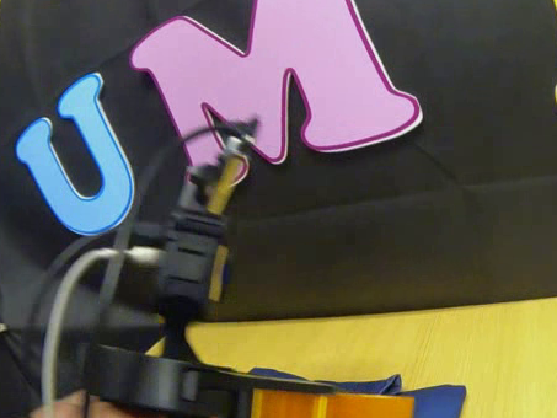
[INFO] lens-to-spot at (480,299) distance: 0.50 meters
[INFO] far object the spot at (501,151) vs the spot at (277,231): The spot at (277,231)
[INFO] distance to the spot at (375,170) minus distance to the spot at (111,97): -0.15 meters
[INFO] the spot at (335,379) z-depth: 0.51 meters
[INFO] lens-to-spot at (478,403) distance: 0.34 meters
